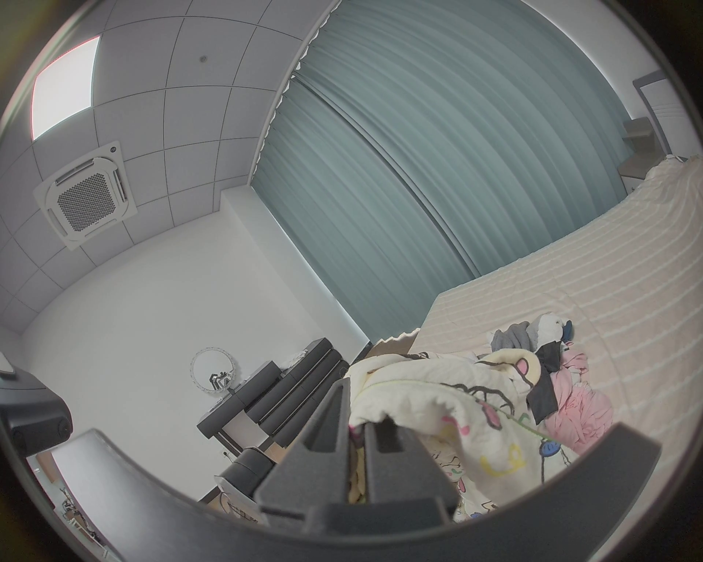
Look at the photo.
If I'm looking through this camera, how far away is the surface at x=261, y=363? Roughly is fine. Tell me briefly. Looking through the camera, the surface at x=261, y=363 is about 2.0 metres away.
Tell me how far into the scene the surface at x=395, y=328 sits, measured from the camera. Roughly is fine. Tell me briefly. In camera coordinates, the surface at x=395, y=328 has a depth of 2.1 metres.
The surface at x=278, y=302 vs the surface at x=355, y=192: is the first one farther from the camera? Return a boolean. true
